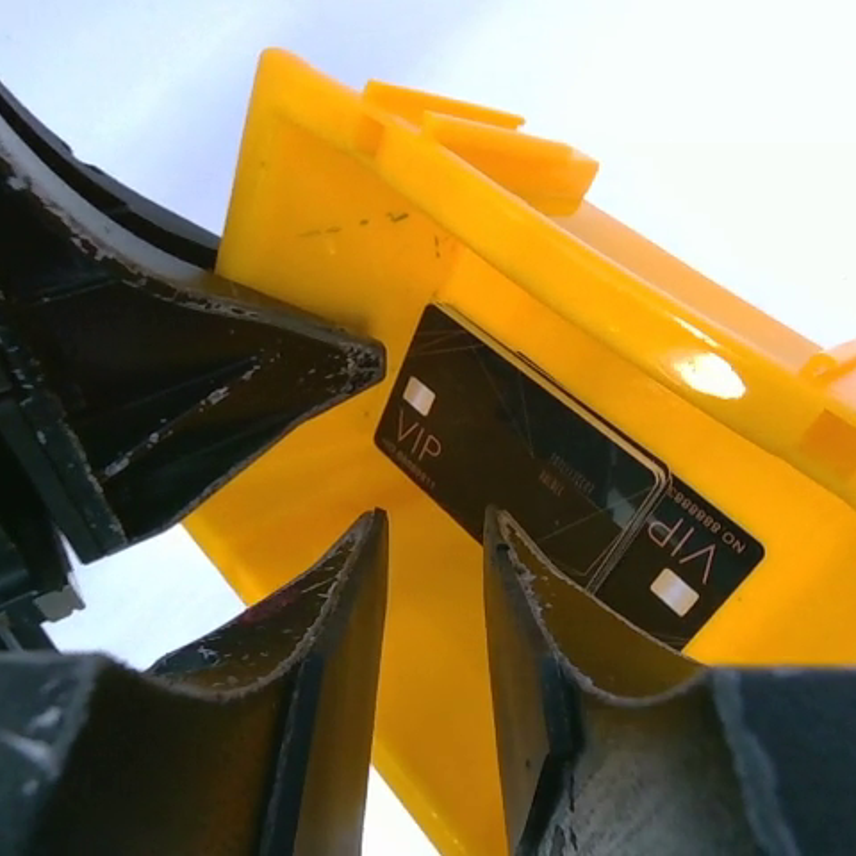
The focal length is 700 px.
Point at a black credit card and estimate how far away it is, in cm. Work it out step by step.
Pixel: (475, 427)
Endpoints: (398, 375), (716, 608)
Span in pixels = sqrt((716 - 398)**2 + (608 - 375)**2) = 394 px
Physical span ~ 10.4 cm
Distance = focal length * physical span / span in pixels = 700 * 10.4 / 394 = 18.5 cm
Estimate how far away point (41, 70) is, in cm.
35.4
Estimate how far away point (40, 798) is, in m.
0.029
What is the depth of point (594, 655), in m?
0.076
